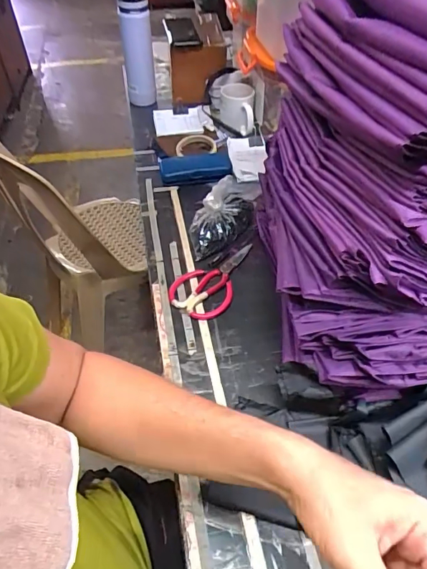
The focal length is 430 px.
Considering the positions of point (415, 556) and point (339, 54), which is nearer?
point (415, 556)

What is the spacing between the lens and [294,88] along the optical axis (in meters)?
0.63

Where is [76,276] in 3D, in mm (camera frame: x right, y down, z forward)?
(-385, -21, 1194)

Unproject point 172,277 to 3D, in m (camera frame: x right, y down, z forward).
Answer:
(-0.071, -0.012, 0.729)

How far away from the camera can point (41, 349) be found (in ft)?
1.17

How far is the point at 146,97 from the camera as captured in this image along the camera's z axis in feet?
3.72

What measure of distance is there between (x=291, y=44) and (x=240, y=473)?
57.2 cm

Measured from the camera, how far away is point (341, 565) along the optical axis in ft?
0.91

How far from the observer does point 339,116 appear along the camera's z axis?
0.55 meters

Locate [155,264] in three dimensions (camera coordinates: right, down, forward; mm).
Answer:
(-104, -35, 757)

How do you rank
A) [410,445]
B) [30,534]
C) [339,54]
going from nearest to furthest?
[30,534]
[410,445]
[339,54]

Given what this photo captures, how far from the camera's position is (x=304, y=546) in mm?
456

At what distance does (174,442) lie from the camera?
37.4 cm

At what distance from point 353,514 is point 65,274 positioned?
105.2 cm

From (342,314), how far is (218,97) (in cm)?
74.9

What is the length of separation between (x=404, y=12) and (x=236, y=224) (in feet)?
1.31

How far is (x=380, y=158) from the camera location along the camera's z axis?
0.50 m

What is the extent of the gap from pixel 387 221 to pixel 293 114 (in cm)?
30.1

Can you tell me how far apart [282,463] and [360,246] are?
10.77 inches

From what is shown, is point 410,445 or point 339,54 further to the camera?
point 339,54

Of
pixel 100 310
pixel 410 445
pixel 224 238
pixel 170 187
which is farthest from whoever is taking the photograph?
pixel 100 310

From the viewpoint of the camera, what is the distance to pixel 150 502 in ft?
1.74
